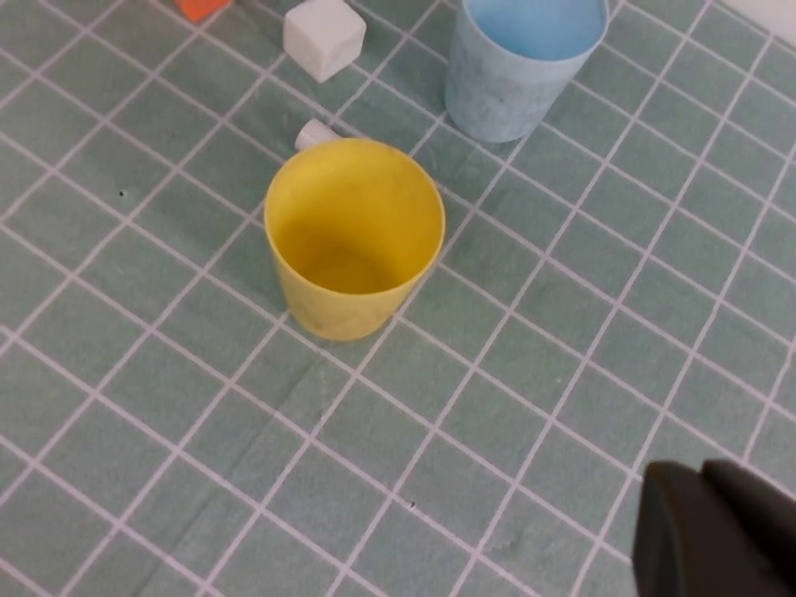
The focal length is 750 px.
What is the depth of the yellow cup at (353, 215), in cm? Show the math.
True size ≈ 9.0 cm
Opposite edges: (333, 141), (383, 322)
Size in the image = √((383 − 333)² + (322 − 141)²) = 188 px
Distance = focal length × true size ÷ size in the image = 750 × 9.0 ÷ 188 = 35.9 cm
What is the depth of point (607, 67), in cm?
49.9
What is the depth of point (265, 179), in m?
0.42
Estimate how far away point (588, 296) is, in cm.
43.4
